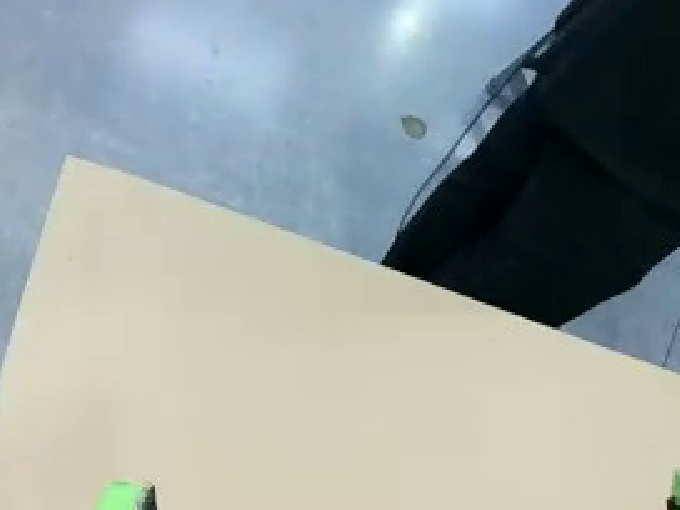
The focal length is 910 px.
What's the difference between how far the spot at pixel (368, 178) is and how far the bare tabletop at (428, 436) is from the camera? Give it in metres. Digits only.
Answer:
1.3
What's the difference between how far the spot at pixel (426, 63) is and how far the spot at pixel (46, 78) is from the camera? Give it in metres. Digits only.
Answer:
0.6
Tell me how far into the scene the spot at pixel (121, 151) sits, measured from the camera. Give it in metres. Digits only.
Answer:
1.7
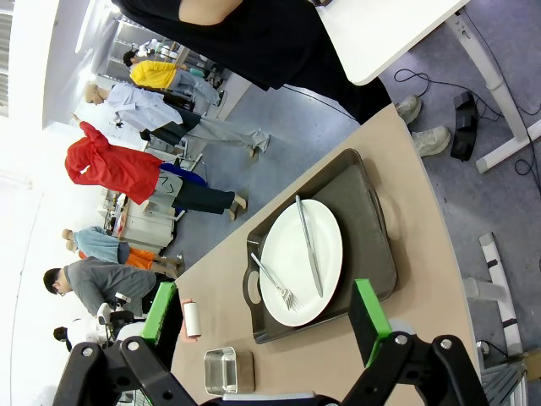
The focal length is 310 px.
What's the difference between how far the spot at pixel (35, 104) is and how far the plate at (302, 254) is from the camera? Give it in metres. Digits only.
Answer:
3.0
What's the difference between how far the spot at pixel (221, 222) is and how far the spot at pixel (89, 350) is from the camera? Give it in metres. Digits only.
Answer:
3.1
Tell me how far into the scene the spot at pixel (267, 179) sits, measured from the camera. Give it in metres. Digits only.
Answer:
2.5
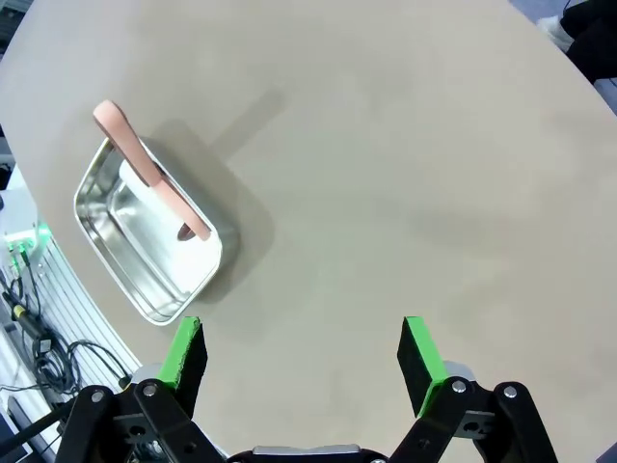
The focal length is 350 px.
What's the difference between how far the spot at pixel (272, 425) is and how far the spot at pixel (447, 422) is from the camera? Give it in metres. Digits only.
Answer:
0.3
What's the difference between how far the spot at pixel (388, 430) is and how far the spot at pixel (136, 155) is from the camera? Give it in metres. Digits only.
Answer:
0.1
Tell me how far into the scene the pan at (146, 242) sits, measured from the camera. Give it in metres. Digits only.
Answer:
0.4
